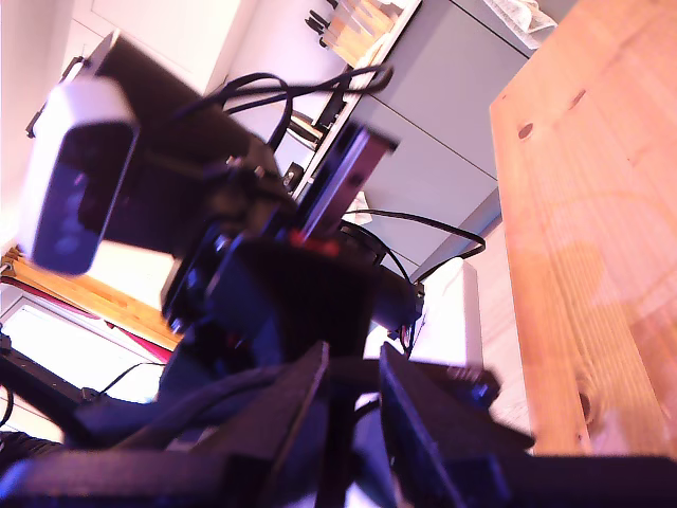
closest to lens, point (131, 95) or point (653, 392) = Point (131, 95)
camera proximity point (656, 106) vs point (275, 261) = Point (275, 261)
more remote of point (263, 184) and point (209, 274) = Point (263, 184)
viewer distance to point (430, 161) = 219.1 cm
